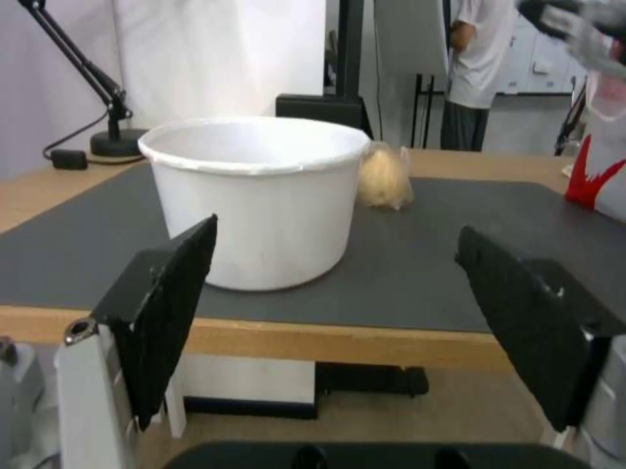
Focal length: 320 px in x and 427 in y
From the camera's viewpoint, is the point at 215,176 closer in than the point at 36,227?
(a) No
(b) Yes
b
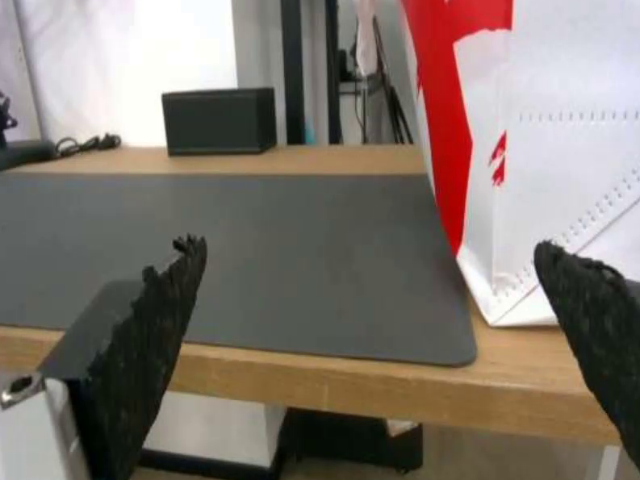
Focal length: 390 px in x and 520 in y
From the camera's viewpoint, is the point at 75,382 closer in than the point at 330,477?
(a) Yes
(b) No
a
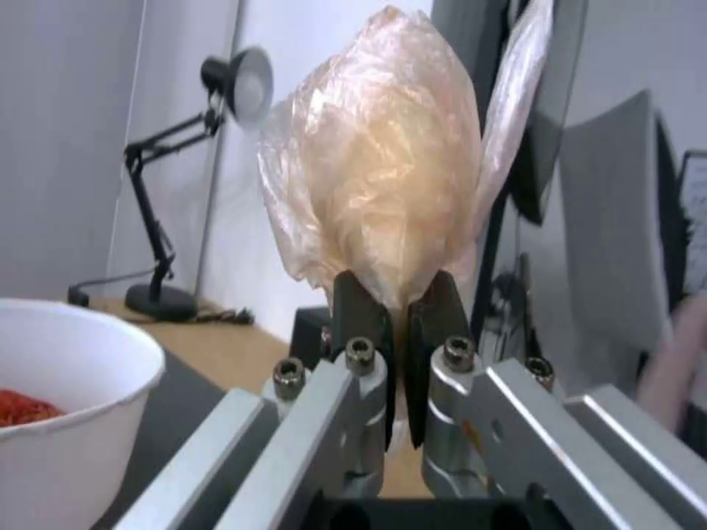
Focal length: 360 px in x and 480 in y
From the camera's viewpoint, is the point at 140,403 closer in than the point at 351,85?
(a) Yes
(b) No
b
